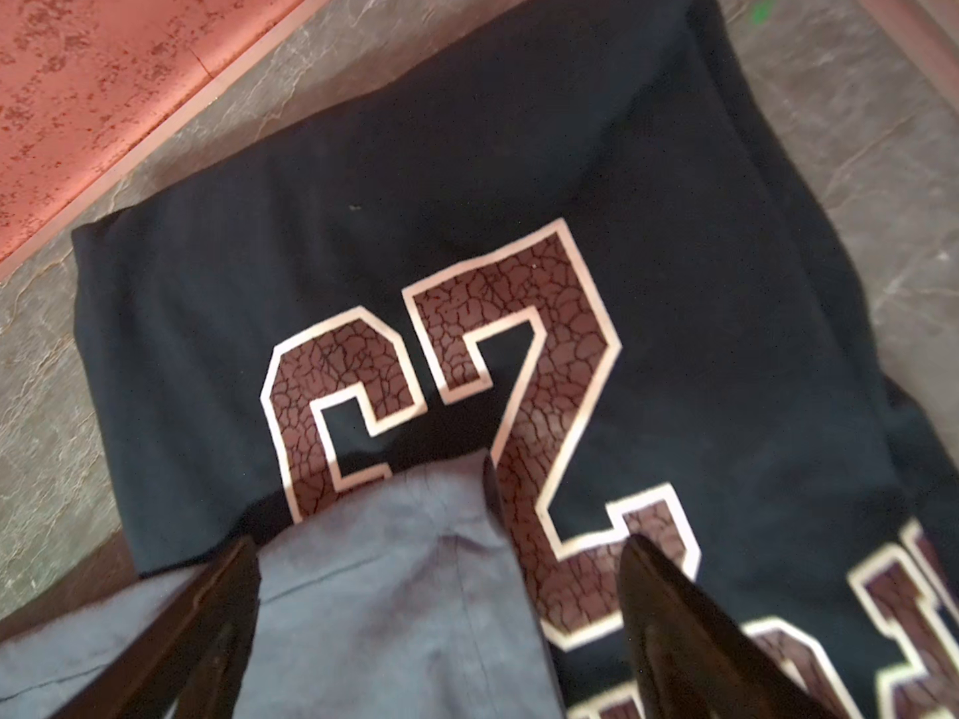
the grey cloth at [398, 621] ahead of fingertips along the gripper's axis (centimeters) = 2.0
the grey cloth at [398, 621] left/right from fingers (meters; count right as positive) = -0.011
